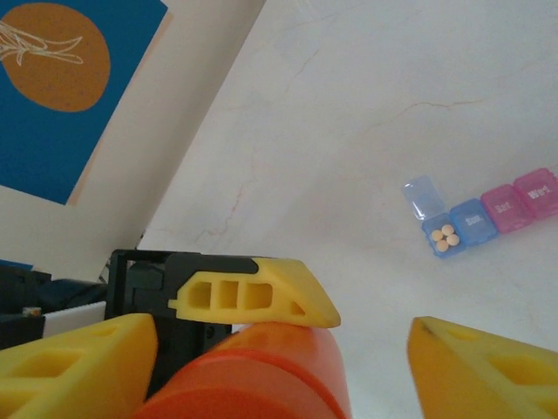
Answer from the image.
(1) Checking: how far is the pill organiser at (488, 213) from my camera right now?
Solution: Roughly 30.5 centimeters
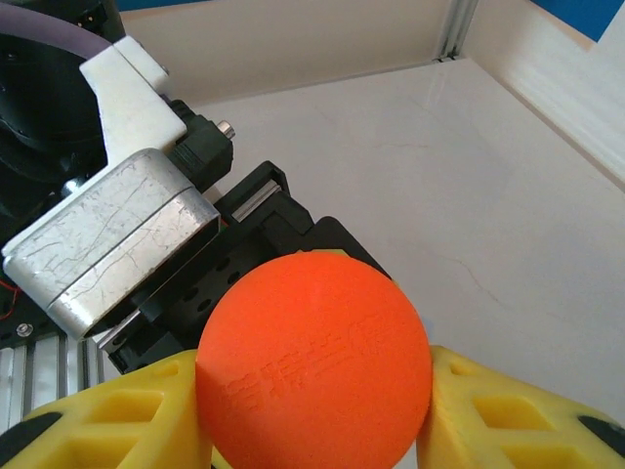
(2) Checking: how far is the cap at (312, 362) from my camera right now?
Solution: Roughly 7.3 centimeters
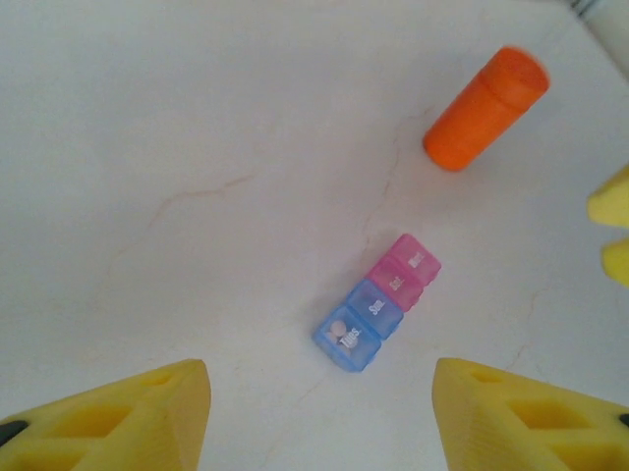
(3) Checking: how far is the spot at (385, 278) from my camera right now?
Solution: Roughly 27.9 centimeters
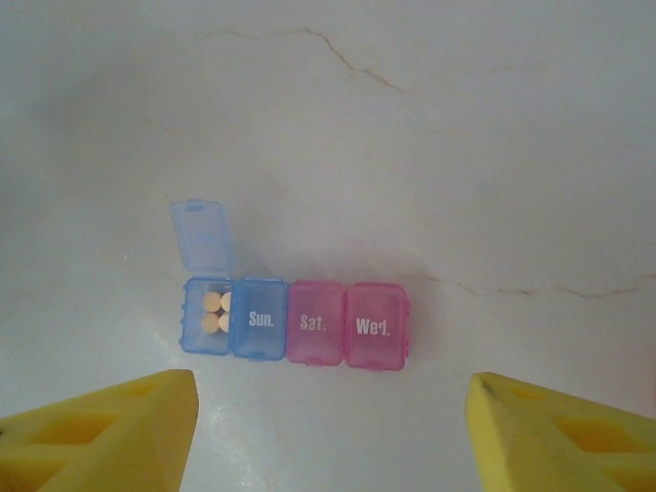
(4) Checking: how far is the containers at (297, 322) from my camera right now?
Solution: Roughly 19.3 centimeters
